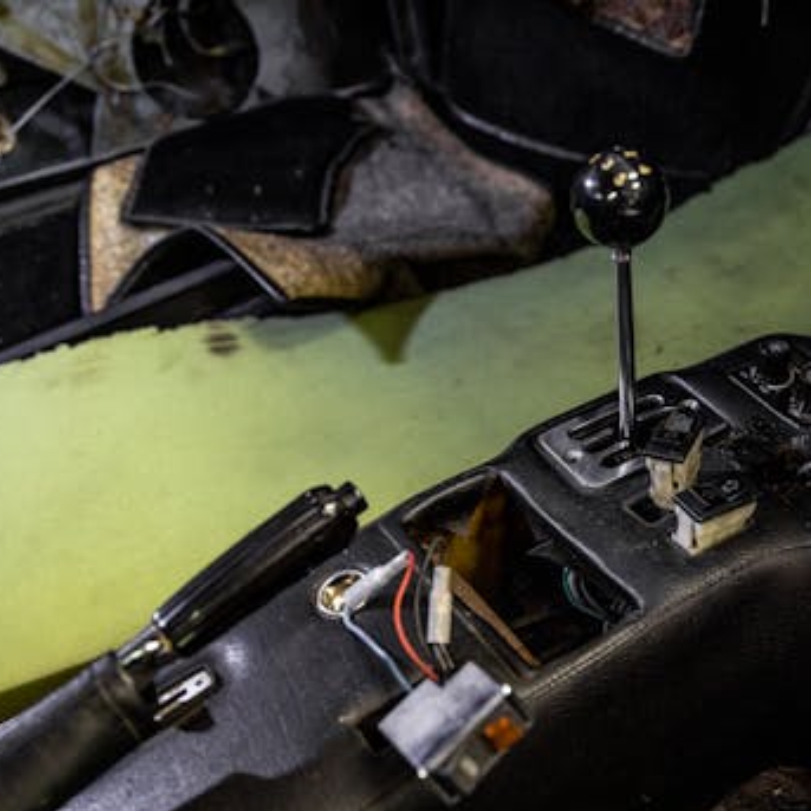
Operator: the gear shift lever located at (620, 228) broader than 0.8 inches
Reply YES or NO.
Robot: YES
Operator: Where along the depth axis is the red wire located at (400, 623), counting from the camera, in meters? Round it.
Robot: Depth: 0.65 meters.
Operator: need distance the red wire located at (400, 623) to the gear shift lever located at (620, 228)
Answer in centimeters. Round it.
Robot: 24 centimeters
